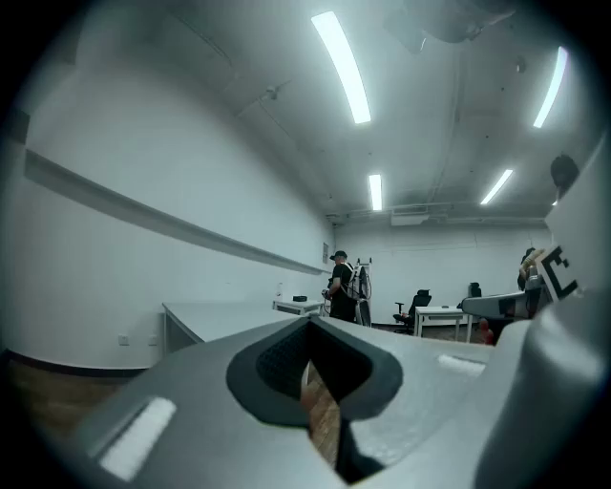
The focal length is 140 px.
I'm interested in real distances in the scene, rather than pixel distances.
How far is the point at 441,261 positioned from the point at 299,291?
3.765 metres

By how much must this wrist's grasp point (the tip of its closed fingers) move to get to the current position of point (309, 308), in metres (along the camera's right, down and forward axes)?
(0.026, 0.874, 1.943)

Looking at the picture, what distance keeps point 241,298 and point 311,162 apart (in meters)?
2.352

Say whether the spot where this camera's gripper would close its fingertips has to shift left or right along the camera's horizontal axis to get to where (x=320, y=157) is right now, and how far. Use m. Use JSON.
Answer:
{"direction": "right", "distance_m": 0.223}

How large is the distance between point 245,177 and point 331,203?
2.287 m

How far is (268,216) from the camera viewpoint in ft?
6.517

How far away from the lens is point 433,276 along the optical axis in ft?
9.923

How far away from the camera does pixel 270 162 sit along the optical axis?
6.686ft

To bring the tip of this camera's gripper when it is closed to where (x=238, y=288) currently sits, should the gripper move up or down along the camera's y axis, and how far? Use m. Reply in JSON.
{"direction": "down", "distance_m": 0.465}

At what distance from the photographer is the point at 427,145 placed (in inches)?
65.97

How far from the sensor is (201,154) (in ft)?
3.636

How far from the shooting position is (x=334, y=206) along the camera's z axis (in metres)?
3.463

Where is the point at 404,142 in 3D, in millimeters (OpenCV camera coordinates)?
(1568, -1679, 1779)

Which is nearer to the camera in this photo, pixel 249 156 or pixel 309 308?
pixel 249 156

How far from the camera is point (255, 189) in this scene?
5.810 feet

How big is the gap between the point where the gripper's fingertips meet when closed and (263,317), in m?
1.237

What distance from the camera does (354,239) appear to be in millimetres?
4235

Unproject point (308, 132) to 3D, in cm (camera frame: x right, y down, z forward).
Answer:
(2.0, -175.7, 188.4)

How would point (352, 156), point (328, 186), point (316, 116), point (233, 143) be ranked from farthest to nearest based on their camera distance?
point (328, 186) → point (352, 156) → point (316, 116) → point (233, 143)

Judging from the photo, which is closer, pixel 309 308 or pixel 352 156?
pixel 309 308

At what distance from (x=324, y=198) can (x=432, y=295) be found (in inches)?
147.66

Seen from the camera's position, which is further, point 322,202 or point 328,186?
point 322,202

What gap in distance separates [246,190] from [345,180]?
7.019 feet

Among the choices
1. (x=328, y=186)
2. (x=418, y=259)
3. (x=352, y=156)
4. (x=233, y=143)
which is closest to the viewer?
(x=233, y=143)

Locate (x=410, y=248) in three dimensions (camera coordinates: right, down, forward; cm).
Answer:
(280.4, 7.4, 346.3)

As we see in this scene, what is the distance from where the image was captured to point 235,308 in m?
1.269

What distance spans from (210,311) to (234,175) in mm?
1455
